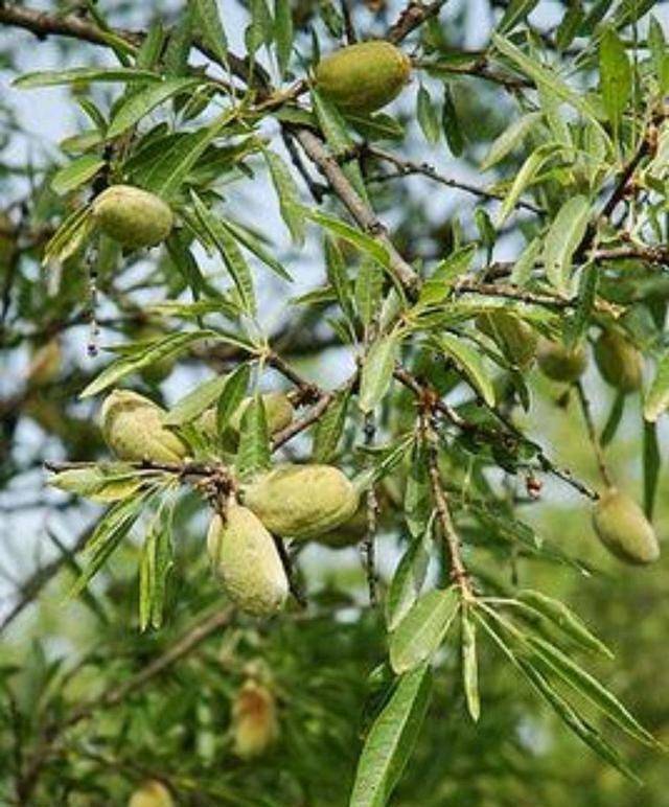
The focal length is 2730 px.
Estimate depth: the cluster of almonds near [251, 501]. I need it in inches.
35.9 in

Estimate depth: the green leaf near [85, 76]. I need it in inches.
38.7 in

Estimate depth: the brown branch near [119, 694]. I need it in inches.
58.4 in

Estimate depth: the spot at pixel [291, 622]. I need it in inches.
60.8 in

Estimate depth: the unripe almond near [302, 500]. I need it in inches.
35.7 in

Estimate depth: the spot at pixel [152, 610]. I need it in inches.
37.1 in

